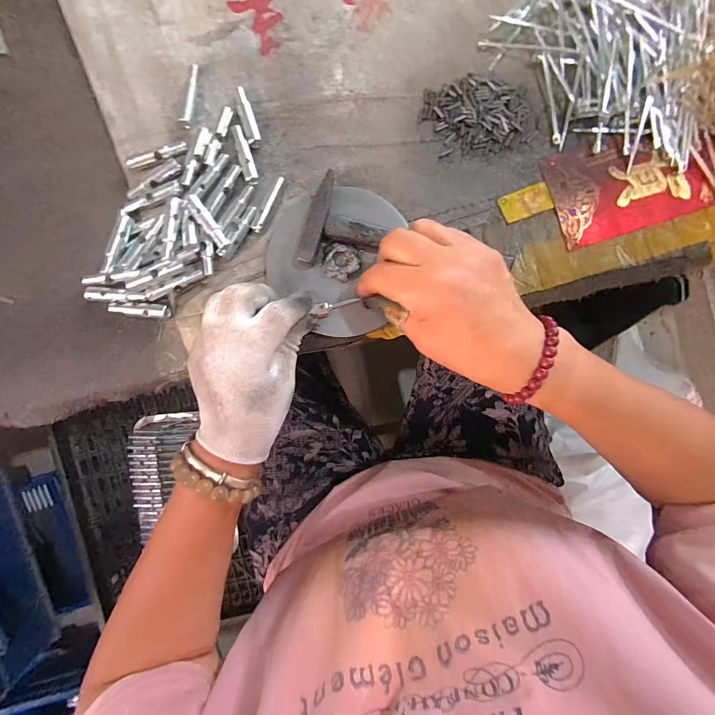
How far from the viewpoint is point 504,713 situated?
18.4 cm

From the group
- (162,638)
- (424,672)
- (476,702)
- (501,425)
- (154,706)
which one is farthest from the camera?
(501,425)

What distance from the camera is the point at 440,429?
1.584 feet

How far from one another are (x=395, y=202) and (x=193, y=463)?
0.28 m

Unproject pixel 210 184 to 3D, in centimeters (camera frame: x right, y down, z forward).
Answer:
(-12.8, -15.0, 30.2)

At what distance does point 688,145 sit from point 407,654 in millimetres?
465

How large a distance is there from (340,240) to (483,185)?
141mm

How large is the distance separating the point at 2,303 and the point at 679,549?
0.57 m

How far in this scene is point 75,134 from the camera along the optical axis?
310mm

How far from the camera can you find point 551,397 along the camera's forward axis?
0.767ft

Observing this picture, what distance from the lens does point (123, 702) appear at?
25.0 cm

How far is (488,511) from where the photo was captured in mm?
303

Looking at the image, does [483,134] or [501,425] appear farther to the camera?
[501,425]

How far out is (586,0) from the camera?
0.30 m

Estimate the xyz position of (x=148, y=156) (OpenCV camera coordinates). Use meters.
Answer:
(-0.183, -0.176, 0.303)

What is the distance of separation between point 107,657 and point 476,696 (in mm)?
278

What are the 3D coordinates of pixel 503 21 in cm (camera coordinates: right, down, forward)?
(13.1, -30.0, 31.0)

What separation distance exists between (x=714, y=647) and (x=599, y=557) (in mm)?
74

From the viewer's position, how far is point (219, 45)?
30.8cm

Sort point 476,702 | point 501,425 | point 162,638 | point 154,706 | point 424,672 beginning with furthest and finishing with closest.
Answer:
point 501,425 → point 162,638 → point 154,706 → point 424,672 → point 476,702

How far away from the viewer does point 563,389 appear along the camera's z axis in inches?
9.08

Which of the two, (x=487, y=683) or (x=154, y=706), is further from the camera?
(x=154, y=706)
